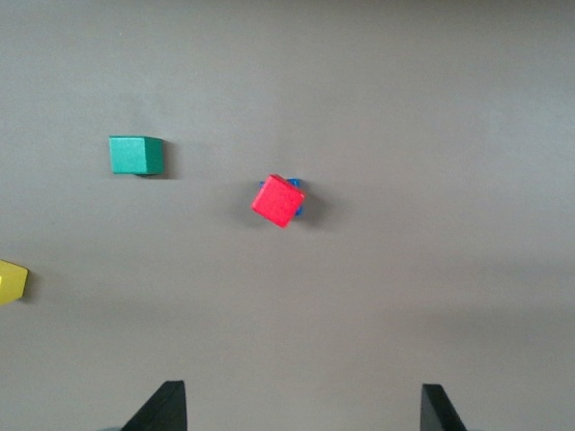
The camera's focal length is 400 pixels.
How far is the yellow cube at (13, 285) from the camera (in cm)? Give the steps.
Actual span ≈ 5.4 cm
Edges: (13, 264), (13, 300)
Span in the image = 300 - 264 = 36 px
Depth = focal length · actual span / span in the image = 400 · 5.4 / 36 = 60.0 cm
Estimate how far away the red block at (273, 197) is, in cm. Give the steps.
Actual span ≈ 5.0 cm
Edges: (261, 189), (296, 212)
Span in the image = √((296 - 261)² + (212 - 189)²) = 42 px
Depth = focal length · actual span / span in the image = 400 · 5.0 / 42 = 47.6 cm
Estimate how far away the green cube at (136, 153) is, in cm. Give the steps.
Actual span ≈ 5.0 cm
Edges: (136, 136), (136, 174)
Span in the image = 174 - 136 = 38 px
Depth = focal length · actual span / span in the image = 400 · 5.0 / 38 = 52.6 cm
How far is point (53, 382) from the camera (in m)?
0.649
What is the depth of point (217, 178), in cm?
58.2
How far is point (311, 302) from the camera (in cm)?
61.4
